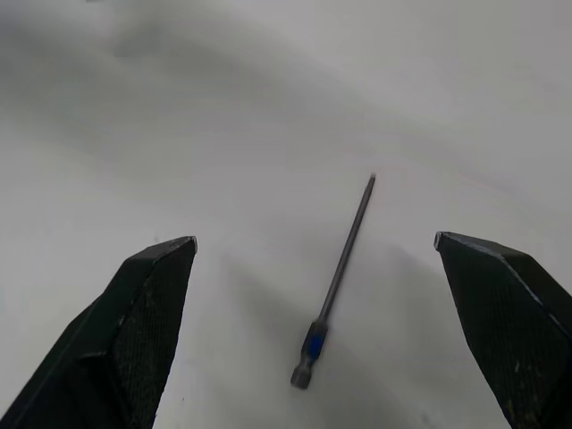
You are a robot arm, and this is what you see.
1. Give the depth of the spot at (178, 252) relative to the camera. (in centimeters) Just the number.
8.8
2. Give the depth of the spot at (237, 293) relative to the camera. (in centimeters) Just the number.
14.4
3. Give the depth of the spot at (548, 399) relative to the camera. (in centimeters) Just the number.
5.9
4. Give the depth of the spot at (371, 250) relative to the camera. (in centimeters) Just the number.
16.0
